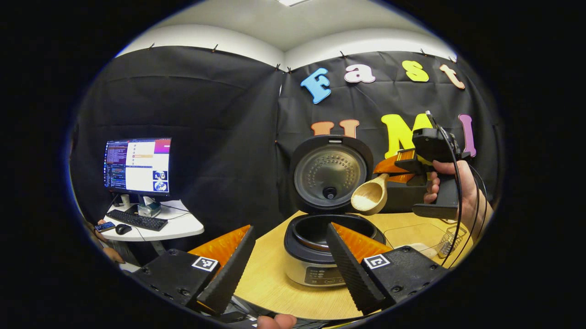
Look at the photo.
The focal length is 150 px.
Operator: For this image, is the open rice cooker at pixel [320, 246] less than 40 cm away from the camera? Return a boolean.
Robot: True
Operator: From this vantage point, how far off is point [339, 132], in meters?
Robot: I'd say 0.846 m.
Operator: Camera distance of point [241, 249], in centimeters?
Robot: About 9.1 cm.
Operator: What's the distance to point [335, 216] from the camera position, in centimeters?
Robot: It's about 37.0 cm away.
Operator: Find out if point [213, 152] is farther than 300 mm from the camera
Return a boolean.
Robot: True
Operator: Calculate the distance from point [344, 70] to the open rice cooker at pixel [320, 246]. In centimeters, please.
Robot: Around 116.1 cm, point to point.
